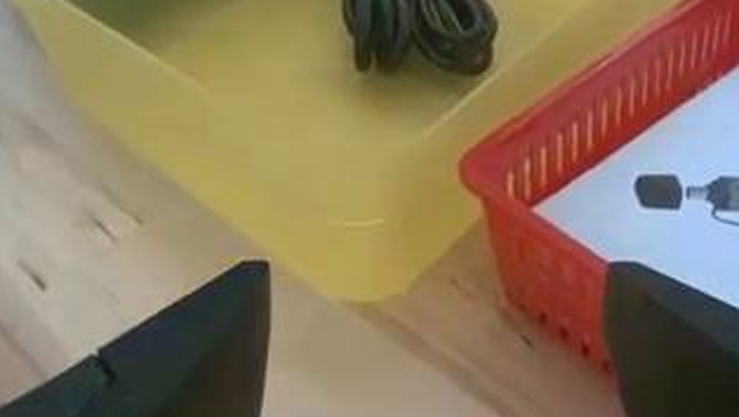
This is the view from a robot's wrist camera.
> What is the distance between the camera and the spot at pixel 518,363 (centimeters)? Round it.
Roughly 22 centimeters.
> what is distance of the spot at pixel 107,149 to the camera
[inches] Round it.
Maybe 11 inches.
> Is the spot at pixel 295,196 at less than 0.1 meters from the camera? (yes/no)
no
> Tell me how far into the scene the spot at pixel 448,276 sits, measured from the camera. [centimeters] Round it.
24 centimeters, roughly.
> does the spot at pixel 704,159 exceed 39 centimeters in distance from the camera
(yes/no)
no
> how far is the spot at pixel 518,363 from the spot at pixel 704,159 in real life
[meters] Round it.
The distance is about 0.08 meters.
